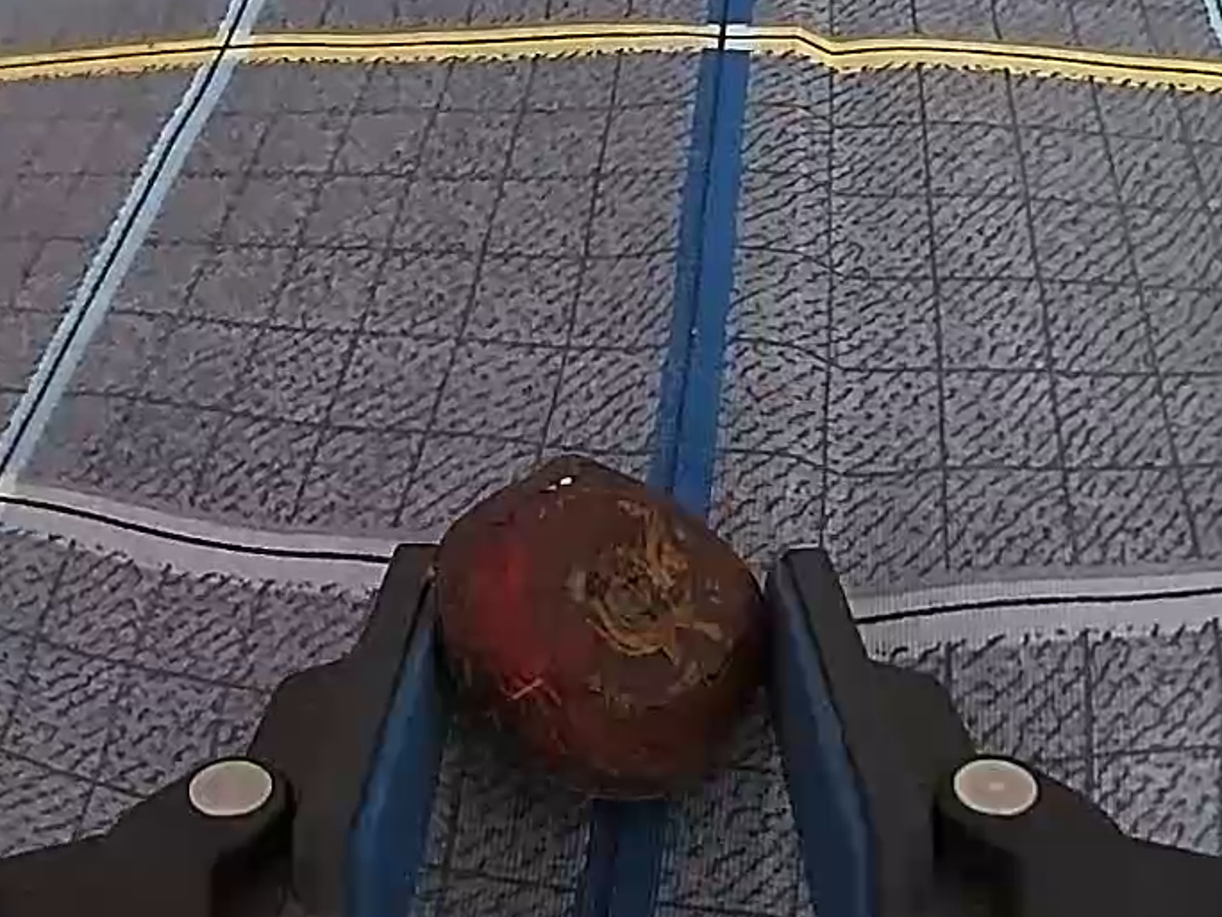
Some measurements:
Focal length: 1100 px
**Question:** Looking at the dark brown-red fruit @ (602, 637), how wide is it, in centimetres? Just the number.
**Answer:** 3.5

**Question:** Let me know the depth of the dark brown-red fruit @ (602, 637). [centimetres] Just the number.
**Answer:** 10.1

